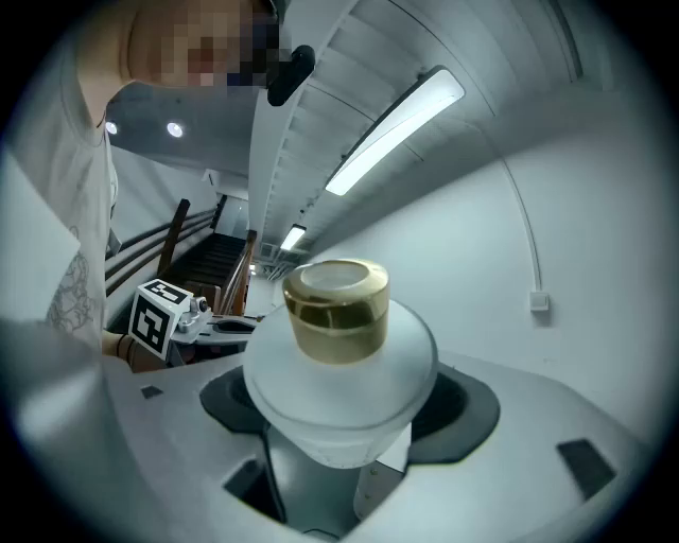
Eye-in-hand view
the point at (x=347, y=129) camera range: 1.03 metres
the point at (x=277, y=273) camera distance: 5.95 metres
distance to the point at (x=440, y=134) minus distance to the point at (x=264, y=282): -6.54 metres
